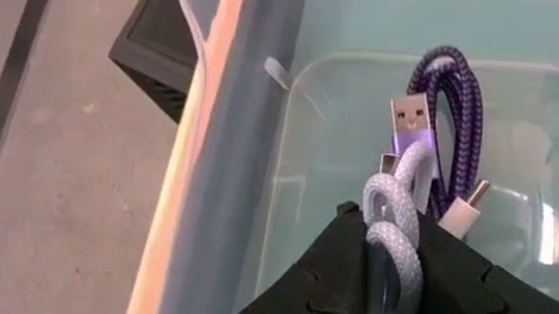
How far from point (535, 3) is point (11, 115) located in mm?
1447

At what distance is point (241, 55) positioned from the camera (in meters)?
0.176

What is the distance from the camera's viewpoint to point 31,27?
1.387m

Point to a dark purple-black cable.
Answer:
(452, 120)

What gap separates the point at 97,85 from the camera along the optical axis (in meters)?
1.278

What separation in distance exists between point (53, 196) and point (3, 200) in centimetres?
15.3

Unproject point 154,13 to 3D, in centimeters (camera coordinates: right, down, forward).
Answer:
(-17.2, -20.2, 65.6)

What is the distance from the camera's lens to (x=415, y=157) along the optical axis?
112 millimetres

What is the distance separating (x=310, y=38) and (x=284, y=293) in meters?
0.142

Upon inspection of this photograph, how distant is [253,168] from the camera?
0.583 feet

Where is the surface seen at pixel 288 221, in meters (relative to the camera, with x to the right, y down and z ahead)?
(0.004, 0.025, 0.176)

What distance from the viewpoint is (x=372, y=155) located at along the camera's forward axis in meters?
0.171

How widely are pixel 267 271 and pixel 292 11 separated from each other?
0.347ft

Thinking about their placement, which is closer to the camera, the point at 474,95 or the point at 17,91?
the point at 474,95

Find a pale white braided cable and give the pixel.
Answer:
[396,205]

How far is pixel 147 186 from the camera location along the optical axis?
1.176 meters

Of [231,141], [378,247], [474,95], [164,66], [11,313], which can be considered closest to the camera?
[378,247]

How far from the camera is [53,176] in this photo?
4.156 ft

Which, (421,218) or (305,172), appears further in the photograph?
(305,172)
